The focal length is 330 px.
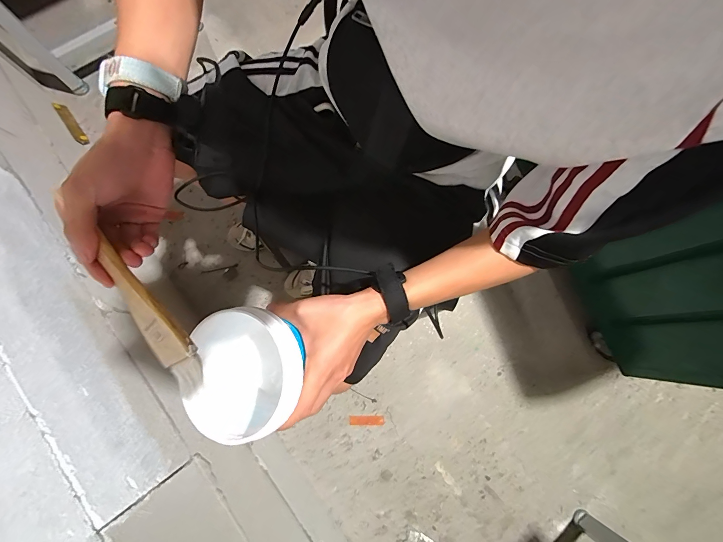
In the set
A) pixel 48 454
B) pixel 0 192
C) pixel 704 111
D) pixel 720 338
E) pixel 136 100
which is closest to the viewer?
pixel 704 111

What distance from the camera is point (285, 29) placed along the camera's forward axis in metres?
1.175

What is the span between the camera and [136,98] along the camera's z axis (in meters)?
0.273

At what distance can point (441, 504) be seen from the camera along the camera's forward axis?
0.819m

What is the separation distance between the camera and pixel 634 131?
0.206 m

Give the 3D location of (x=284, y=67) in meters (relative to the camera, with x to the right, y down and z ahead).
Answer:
(-0.109, -0.286, 0.467)

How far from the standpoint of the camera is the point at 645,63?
18.9 cm

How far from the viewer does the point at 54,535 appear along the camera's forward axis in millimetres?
288

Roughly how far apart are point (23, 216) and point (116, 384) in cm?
33.6

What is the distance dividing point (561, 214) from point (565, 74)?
0.406ft

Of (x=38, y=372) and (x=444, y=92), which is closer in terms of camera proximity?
(x=444, y=92)

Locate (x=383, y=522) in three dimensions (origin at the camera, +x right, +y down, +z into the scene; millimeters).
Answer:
(55, 620, 820)

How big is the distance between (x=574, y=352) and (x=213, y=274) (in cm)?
102.9

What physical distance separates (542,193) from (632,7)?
7.64 inches

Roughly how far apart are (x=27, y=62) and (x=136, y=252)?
1454 millimetres

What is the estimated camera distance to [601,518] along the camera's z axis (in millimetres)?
772

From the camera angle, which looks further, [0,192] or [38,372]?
[0,192]

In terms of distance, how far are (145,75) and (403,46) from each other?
0.226m

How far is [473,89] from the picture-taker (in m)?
0.286

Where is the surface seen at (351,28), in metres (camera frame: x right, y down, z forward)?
(-0.012, -0.283, 0.387)

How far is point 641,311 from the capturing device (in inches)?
26.04

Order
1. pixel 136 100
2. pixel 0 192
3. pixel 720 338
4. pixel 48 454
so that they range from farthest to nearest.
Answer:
pixel 720 338, pixel 0 192, pixel 48 454, pixel 136 100

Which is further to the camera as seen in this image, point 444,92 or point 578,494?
point 578,494
